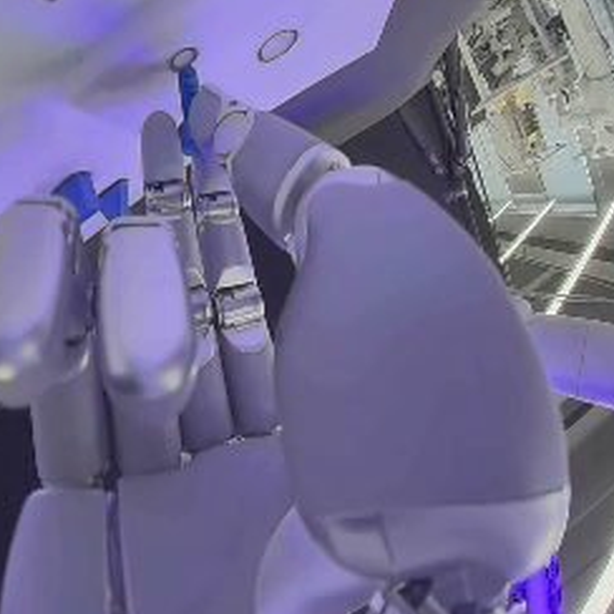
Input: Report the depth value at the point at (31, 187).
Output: It's 125 mm away.
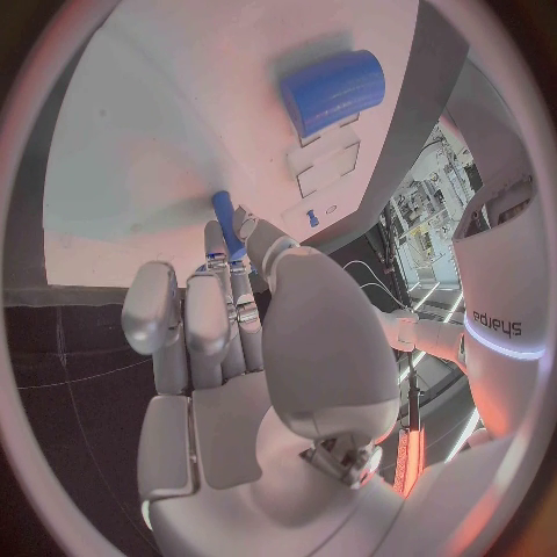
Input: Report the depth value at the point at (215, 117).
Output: It's 75 mm away.
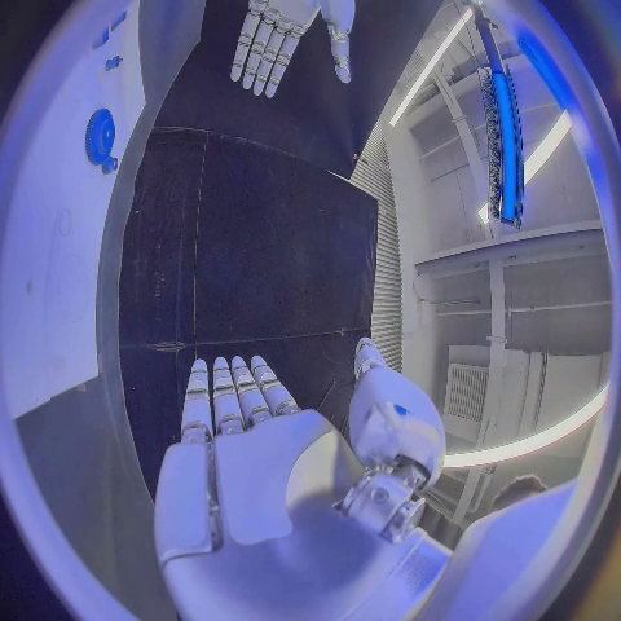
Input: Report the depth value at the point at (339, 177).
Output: It's 998 mm away.
